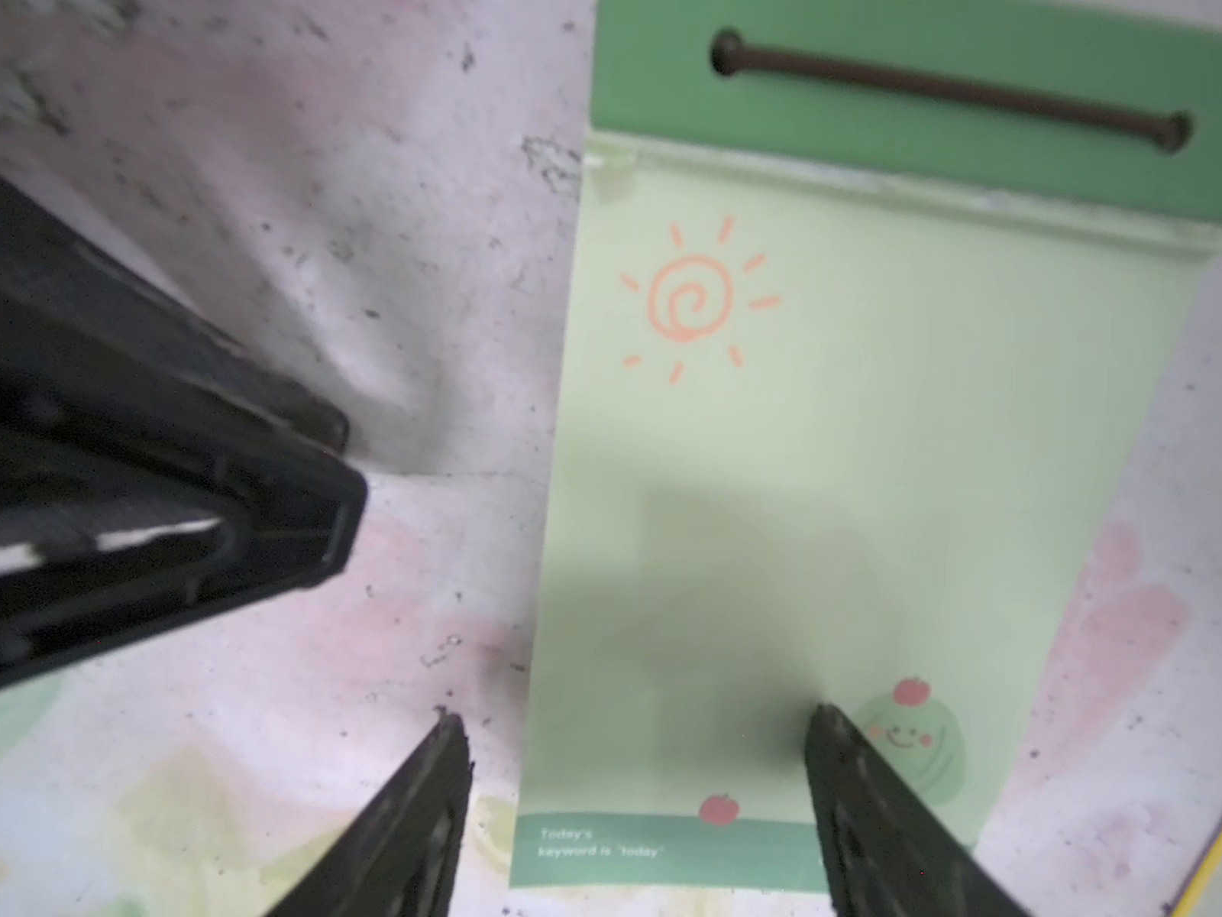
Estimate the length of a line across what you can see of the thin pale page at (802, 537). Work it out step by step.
Real size ~ 9.0 cm
Opposite edges: (549, 509), (1078, 568)
Size in pixels = sqrt((1078 - 549)**2 + (568 - 509)**2) = 532 px
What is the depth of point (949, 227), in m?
0.071
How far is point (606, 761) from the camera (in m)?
0.093
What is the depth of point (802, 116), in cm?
6.1
